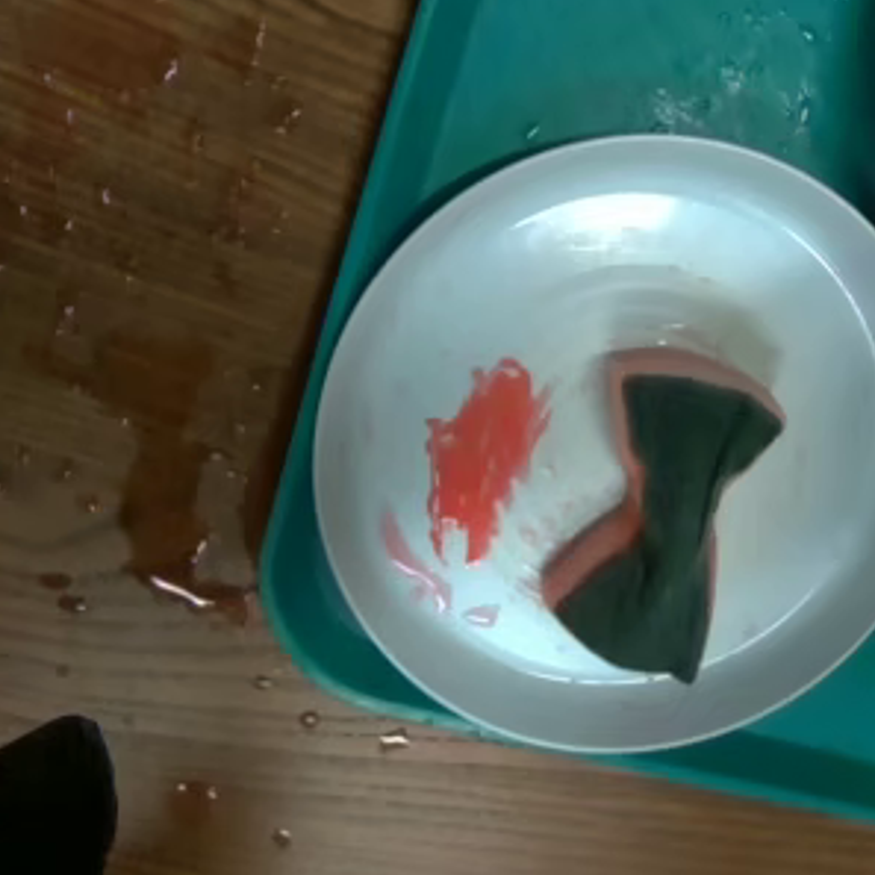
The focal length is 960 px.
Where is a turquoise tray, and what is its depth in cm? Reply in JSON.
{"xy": [623, 16], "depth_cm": 26.0}
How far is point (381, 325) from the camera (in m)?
0.268
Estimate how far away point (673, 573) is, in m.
0.278
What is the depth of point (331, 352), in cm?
26.4
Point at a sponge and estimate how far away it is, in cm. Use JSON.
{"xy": [696, 413], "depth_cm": 26.5}
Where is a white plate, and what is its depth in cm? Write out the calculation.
Location: (643, 240)
Edges: (404, 669), (858, 215)
Apparent size = √((858 - 404)² + (669 - 215)²) = 642 px
Physical size ≈ 18.8 cm
Depth = focal length · physical size / apparent size = 960 · 18.8 / 642 = 28.1 cm
